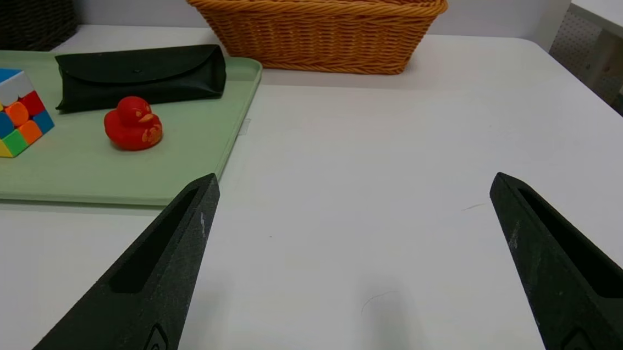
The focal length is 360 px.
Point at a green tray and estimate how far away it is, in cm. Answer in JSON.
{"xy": [69, 169], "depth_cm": 28.8}
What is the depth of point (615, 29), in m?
0.62
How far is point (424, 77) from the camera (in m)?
0.44
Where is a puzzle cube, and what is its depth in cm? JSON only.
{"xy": [10, 121], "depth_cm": 29.3}
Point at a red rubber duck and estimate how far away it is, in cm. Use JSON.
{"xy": [133, 125], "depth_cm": 29.5}
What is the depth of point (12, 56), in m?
0.45
